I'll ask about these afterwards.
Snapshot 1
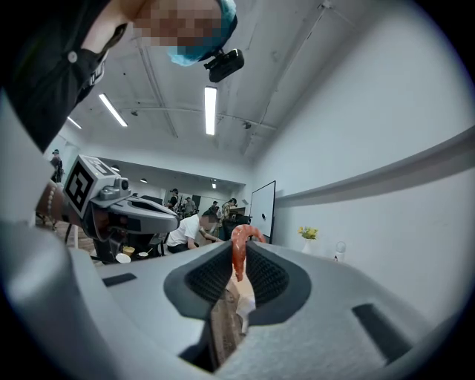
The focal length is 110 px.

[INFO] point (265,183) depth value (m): 2.5
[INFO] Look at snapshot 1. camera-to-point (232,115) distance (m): 2.4
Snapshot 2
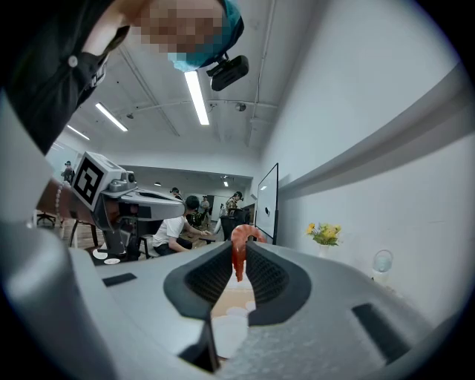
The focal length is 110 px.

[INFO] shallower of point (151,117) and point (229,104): point (229,104)
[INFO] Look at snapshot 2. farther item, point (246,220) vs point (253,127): point (253,127)
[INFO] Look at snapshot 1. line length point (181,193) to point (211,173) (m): 2.6
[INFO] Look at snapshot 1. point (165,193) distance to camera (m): 5.1
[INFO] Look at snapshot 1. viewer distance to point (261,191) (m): 2.2
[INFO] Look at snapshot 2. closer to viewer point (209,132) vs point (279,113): point (279,113)
